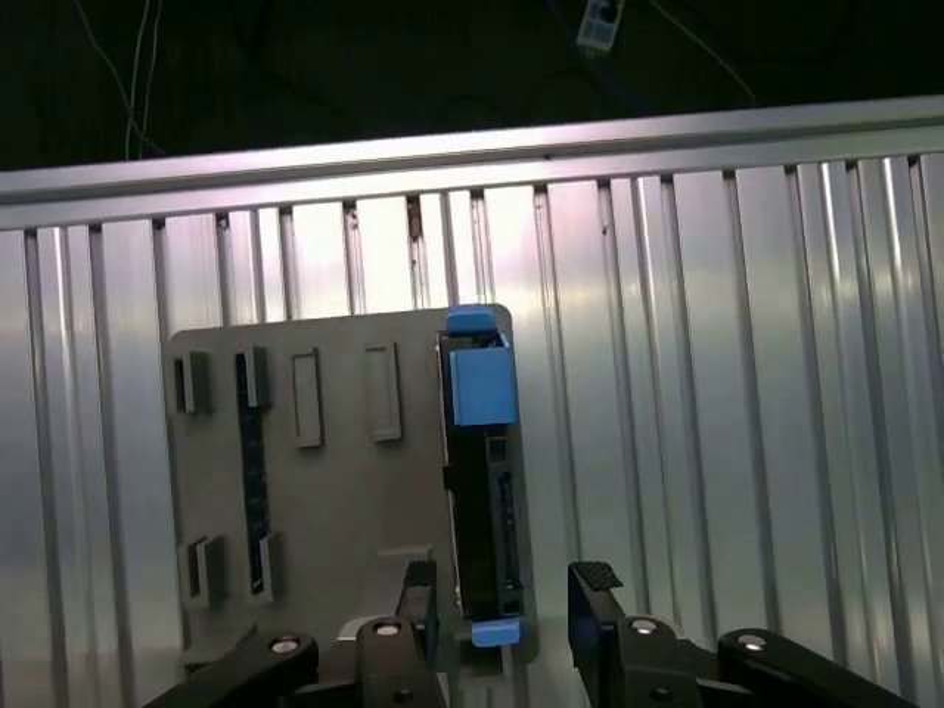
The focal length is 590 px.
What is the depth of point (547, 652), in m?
0.36
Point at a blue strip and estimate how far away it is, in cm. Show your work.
Position in the image: (503, 633)
Edge pixels: (472, 635), (520, 630)
Apparent size = √((520 − 472)² + (635 − 630)²) = 48 px
True size ≈ 1.6 cm
Depth = focal length × true size ÷ apparent size = 590 × 1.6 ÷ 48 = 19.7 cm
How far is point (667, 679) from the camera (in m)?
0.09
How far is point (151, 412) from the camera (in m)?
0.36
